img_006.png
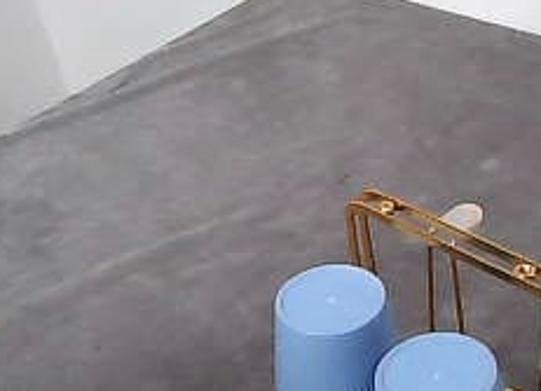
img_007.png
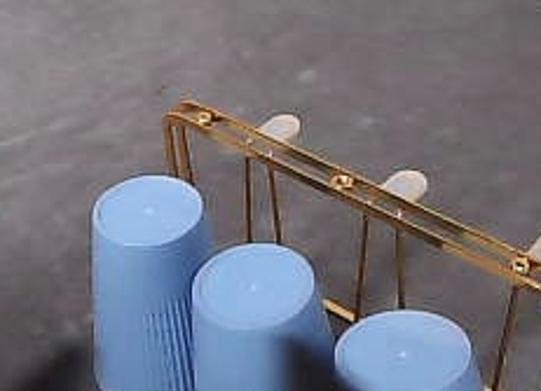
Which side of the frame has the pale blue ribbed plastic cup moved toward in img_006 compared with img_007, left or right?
right
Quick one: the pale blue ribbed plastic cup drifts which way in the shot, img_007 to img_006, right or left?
right
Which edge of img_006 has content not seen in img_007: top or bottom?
top
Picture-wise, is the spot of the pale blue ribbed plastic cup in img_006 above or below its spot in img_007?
below
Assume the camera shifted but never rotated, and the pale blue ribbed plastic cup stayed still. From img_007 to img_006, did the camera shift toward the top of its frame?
yes
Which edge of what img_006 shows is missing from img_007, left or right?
left
